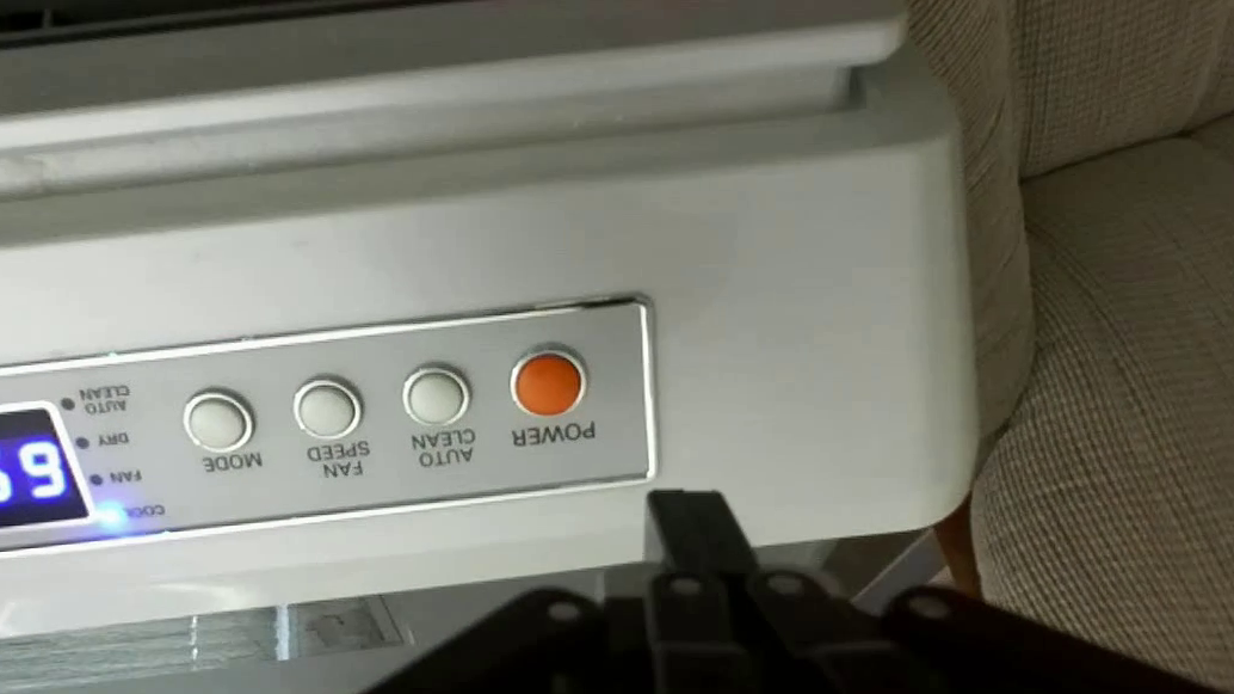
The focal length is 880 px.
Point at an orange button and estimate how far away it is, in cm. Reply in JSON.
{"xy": [545, 384], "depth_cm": 20.4}
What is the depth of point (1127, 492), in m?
0.502
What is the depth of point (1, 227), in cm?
18.7
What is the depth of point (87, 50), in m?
0.196
